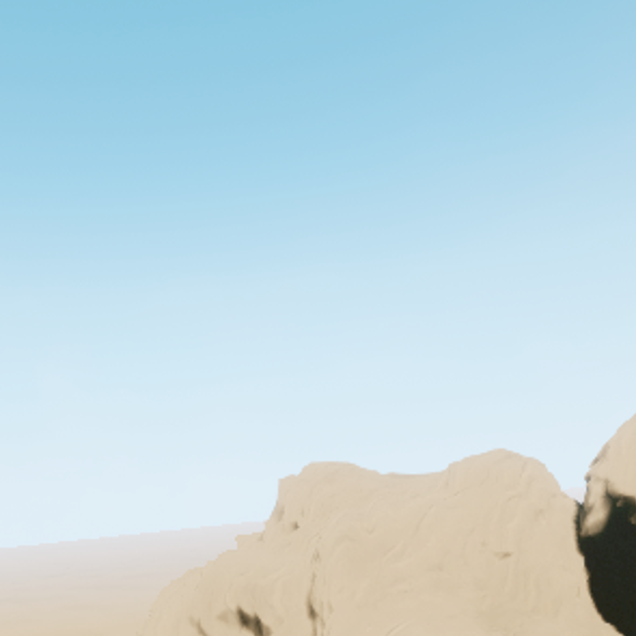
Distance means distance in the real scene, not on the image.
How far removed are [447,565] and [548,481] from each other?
12210 mm

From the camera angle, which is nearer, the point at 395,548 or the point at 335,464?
the point at 395,548

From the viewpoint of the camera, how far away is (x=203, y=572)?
63646 millimetres

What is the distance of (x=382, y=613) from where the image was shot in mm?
52427

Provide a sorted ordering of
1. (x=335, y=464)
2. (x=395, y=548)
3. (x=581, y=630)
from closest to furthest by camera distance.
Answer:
(x=581, y=630), (x=395, y=548), (x=335, y=464)

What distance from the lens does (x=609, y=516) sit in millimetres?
55799

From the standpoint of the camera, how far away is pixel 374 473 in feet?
245

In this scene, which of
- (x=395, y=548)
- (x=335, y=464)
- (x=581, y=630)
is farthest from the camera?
(x=335, y=464)

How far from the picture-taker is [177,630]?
198 feet

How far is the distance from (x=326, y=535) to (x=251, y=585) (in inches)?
291

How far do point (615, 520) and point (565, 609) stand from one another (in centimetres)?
726

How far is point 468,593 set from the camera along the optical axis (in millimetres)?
55868

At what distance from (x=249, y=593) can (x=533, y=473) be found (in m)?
25.6

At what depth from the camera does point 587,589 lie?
5784cm

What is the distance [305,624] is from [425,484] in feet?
58.6

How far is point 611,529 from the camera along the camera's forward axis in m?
56.0

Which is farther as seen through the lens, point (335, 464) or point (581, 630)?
point (335, 464)

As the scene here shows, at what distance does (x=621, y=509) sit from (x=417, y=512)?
14.9 metres

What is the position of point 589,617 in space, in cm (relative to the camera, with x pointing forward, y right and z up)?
(5570, 1838, -2111)

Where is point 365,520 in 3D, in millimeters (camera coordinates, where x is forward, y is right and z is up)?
(59470, 2990, -16306)

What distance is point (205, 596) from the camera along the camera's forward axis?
5967 centimetres

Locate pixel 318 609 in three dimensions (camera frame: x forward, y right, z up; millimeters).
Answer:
(54765, -807, -21659)
